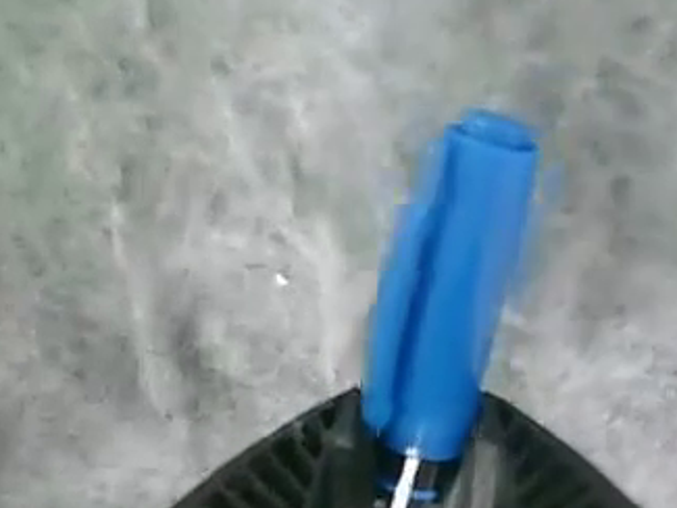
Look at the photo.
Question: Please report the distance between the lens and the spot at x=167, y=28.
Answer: Somewhere near 0.128 m.

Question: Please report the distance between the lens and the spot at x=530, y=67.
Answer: Somewhere near 0.124 m.

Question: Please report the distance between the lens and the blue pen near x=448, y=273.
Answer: Somewhere near 0.112 m.

